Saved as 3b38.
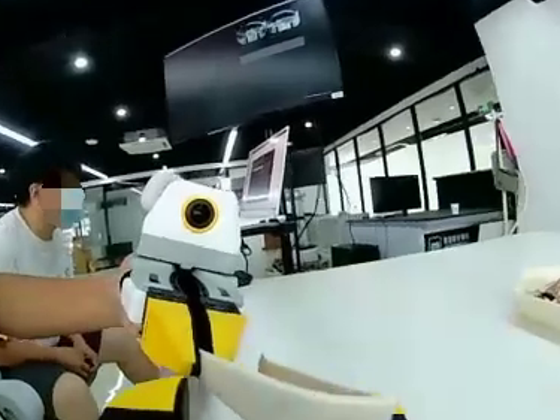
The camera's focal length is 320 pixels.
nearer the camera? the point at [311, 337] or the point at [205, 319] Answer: the point at [205, 319]
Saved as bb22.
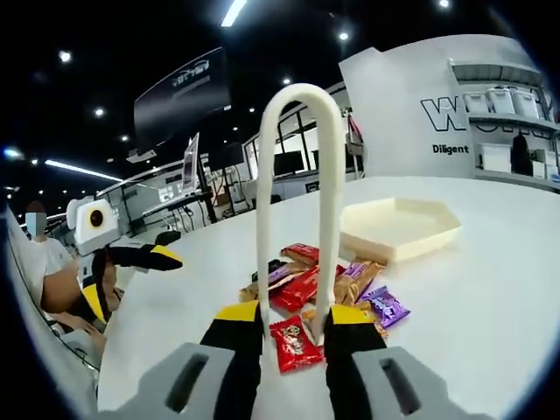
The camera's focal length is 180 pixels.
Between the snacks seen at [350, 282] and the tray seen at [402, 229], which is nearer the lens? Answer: the snacks
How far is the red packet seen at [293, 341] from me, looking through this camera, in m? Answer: about 0.11 meters
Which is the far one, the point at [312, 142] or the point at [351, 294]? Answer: the point at [312, 142]
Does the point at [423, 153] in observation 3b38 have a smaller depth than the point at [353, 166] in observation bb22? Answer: no
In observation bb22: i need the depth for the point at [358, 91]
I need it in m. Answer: about 2.10 meters
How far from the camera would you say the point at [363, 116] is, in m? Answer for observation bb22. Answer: about 2.21 meters
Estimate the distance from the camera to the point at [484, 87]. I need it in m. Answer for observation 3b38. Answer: about 2.84 meters
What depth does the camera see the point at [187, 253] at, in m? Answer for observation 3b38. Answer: about 0.22 meters
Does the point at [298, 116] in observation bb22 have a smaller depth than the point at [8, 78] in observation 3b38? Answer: no
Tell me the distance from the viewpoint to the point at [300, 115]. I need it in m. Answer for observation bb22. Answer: about 3.93 meters
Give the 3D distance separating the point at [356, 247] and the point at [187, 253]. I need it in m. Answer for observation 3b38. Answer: about 2.52 meters
